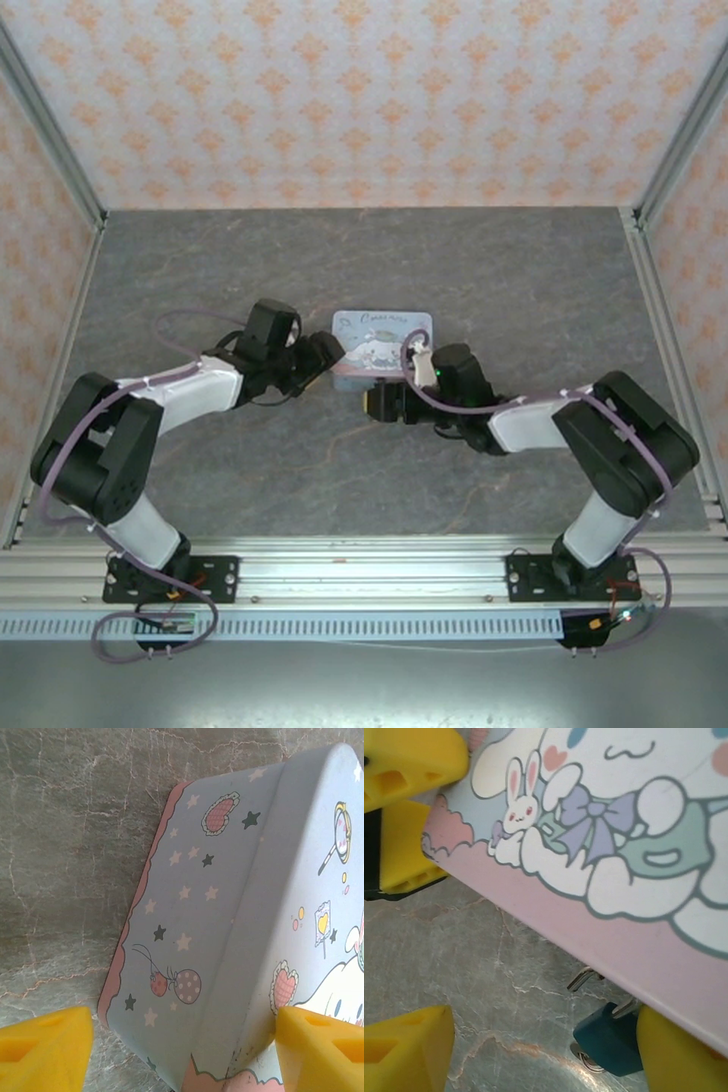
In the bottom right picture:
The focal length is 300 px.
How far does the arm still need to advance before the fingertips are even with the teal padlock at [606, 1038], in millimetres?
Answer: 6 mm
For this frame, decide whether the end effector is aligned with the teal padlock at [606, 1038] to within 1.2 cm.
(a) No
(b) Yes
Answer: a
